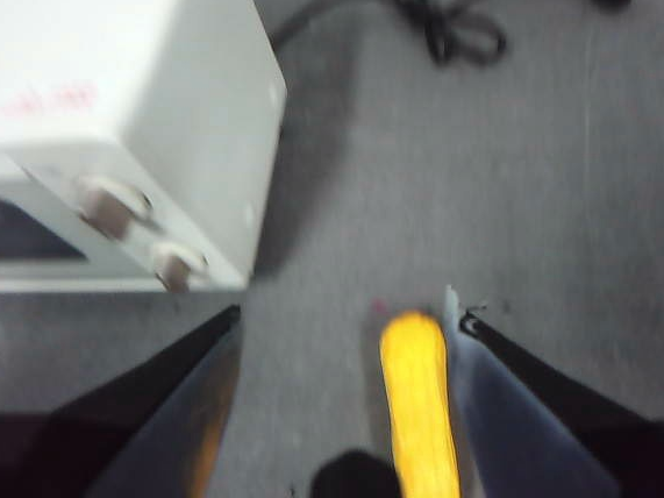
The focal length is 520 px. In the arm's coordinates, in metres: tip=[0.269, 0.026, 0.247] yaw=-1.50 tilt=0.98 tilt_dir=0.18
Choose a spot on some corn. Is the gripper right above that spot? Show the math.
Corn: pixel (419, 400)
Where the gripper would land: (400, 461)
Error right in the image ≈ 0.013 m
Error up in the image ≈ 0.032 m
Image right, in the arm's axes = (cos(yaw), sin(yaw)) = (cos(-1.50), sin(-1.50)) = (0.071, -0.997)
Image up, in the arm's axes = (-sin(yaw), cos(yaw)) = (0.997, 0.071)
Move = error right * image right + error up * image up = 0.013 * (0.071, -0.997) + 0.032 * (0.997, 0.071) = (0.033, -0.011) m
Target = tip + move = (0.269, 0.026) + (0.033, -0.011) = (0.302, 0.015) m
Distance to move = sqrt(0.033^2 + (-0.011)^2) = 0.035 m
Lined up (within 0.02 m)? 0.035 >= 0.02, so no
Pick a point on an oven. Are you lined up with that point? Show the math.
Oven: pixel (94, 91)
Where the gripper would land: (400, 461)
Error right in the image ≈ -0.128 m
Error up in the image ≈ 0.136 m
Image right, in the arm's axes = (cos(yaw), sin(yaw)) = (cos(-1.50), sin(-1.50)) = (0.071, -0.997)
Image up, in the arm's axes = (-sin(yaw), cos(yaw)) = (0.997, 0.071)
Move = error right * image right + error up * image up = -0.128 * (0.071, -0.997) + 0.136 * (0.997, 0.071) = (0.127, 0.137) m
Target = tip + move = (0.269, 0.026) + (0.127, 0.137) = (0.396, 0.163) m
Distance to move = sqrt(0.127^2 + 0.137^2) = 0.187 m
Lined up (within 0.02 m)? 0.187 >= 0.02, so no
